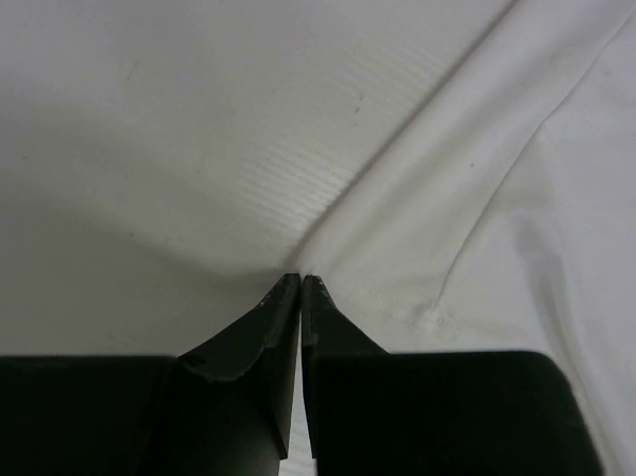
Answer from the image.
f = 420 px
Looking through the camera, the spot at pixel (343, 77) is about 15.2 cm away.
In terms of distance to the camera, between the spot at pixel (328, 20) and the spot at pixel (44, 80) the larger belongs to the spot at pixel (328, 20).
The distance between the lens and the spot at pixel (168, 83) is 13.4 cm.
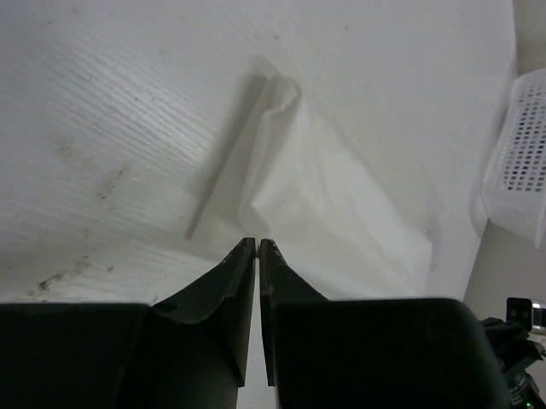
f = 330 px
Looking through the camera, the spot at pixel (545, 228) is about 74.0 cm away.
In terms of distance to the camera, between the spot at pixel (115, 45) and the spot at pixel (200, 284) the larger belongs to the spot at pixel (115, 45).
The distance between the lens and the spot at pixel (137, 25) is 14.1 cm.
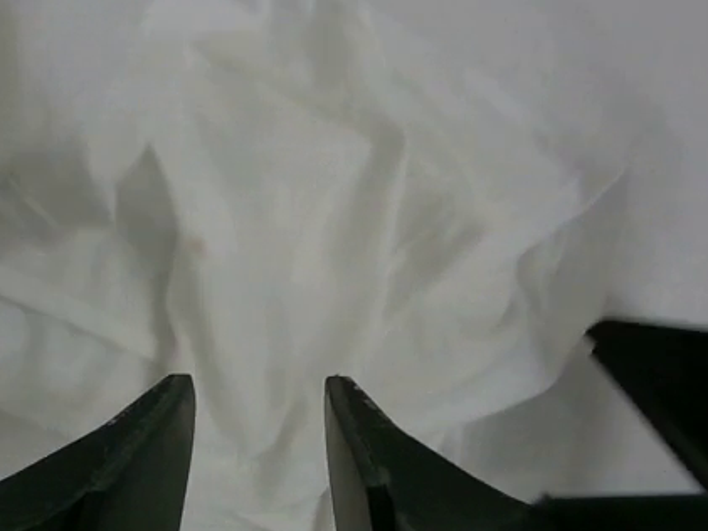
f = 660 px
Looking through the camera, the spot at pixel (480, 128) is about 30.7 cm away.
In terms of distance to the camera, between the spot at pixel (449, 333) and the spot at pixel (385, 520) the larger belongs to the spot at pixel (449, 333).
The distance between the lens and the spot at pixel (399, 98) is 27.6 cm.
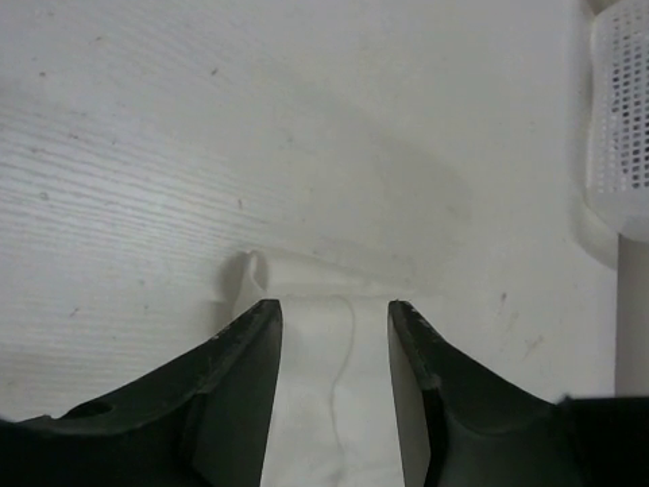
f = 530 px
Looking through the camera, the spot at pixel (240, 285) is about 26.3 cm away.
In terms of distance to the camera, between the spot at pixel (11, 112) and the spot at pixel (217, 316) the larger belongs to the spot at pixel (217, 316).
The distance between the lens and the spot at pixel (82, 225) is 21.0 cm.
